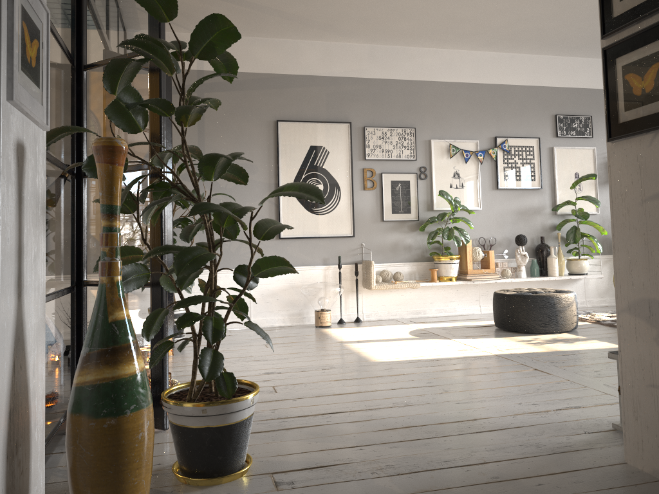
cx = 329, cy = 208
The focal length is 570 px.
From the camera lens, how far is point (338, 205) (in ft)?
19.8

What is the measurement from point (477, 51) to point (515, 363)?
4.02 metres

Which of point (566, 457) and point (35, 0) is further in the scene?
point (566, 457)

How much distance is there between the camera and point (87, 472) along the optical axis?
1.37 m

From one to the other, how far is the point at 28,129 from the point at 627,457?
7.39 feet

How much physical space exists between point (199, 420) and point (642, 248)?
1653 millimetres

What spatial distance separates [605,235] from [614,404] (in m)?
4.51

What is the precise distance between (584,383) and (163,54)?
279 cm

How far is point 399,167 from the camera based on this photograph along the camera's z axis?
6253 mm

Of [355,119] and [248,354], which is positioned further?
[355,119]

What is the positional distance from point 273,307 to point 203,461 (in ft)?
12.6

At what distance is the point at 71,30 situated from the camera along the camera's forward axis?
289cm

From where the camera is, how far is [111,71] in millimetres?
2117

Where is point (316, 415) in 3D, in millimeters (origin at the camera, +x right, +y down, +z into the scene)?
(-61, 1004, 2750)

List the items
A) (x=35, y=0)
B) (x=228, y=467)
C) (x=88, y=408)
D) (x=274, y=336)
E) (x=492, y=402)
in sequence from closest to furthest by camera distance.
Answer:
(x=88, y=408) < (x=35, y=0) < (x=228, y=467) < (x=492, y=402) < (x=274, y=336)

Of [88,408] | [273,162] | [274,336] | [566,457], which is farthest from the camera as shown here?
[273,162]

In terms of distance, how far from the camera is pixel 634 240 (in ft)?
6.65

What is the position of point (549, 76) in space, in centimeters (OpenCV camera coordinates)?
(263, -158, 680)

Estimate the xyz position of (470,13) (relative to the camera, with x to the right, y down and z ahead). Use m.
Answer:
(1.36, -1.87, 5.47)

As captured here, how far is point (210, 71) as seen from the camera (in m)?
5.81

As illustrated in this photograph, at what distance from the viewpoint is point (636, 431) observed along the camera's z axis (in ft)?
6.65

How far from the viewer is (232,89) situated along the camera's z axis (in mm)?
5856

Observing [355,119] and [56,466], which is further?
[355,119]
